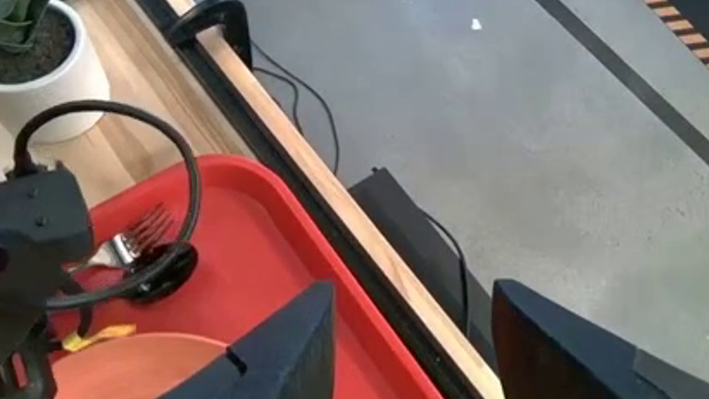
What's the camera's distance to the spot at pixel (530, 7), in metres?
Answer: 1.809 metres
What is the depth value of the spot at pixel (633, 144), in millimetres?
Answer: 1624 millimetres
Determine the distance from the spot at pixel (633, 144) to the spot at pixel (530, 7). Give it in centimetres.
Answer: 55.6 centimetres
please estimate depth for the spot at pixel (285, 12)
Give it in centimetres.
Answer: 167.9 centimetres
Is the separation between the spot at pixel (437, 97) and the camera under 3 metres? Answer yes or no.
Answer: Yes
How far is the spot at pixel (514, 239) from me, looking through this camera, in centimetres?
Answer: 145.4 centimetres
